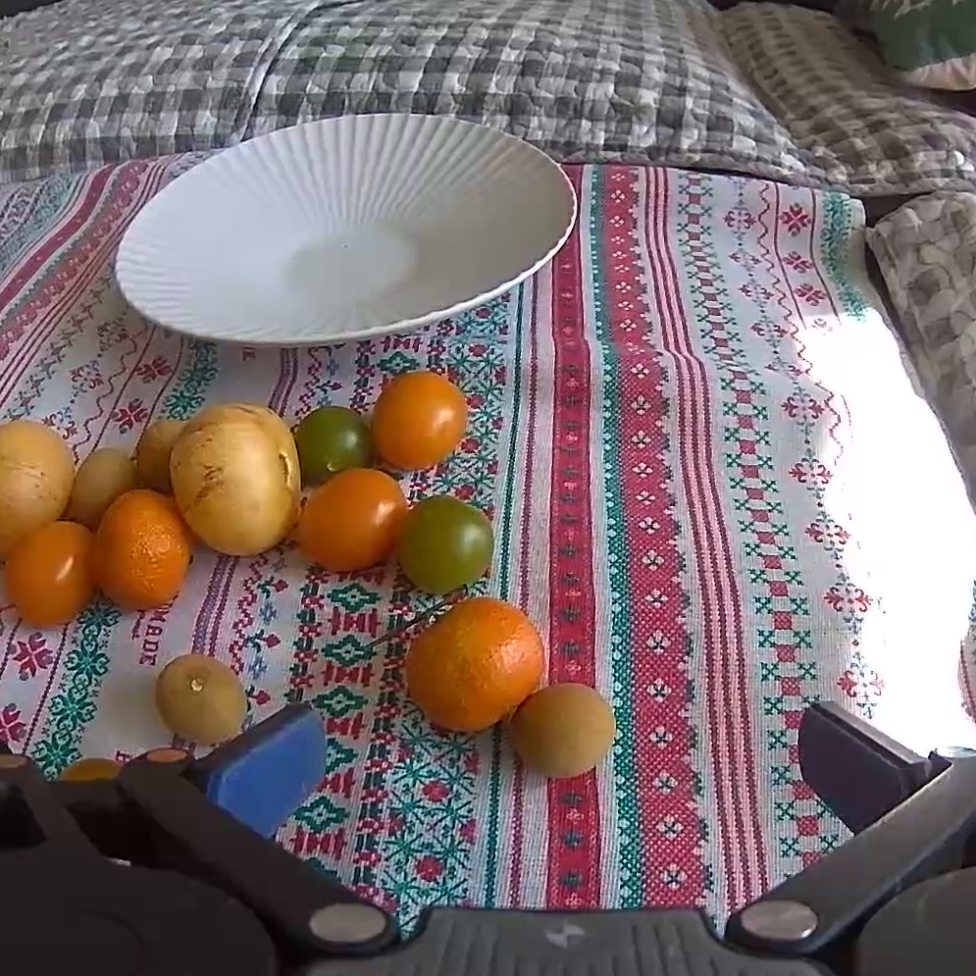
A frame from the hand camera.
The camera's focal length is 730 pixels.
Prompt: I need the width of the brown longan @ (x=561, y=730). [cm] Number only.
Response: 2.7

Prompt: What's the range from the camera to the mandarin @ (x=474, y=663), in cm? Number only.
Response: 18.4

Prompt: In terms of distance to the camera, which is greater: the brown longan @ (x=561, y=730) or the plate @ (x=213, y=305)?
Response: plate

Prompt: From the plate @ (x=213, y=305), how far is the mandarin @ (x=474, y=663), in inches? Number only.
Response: 7.8

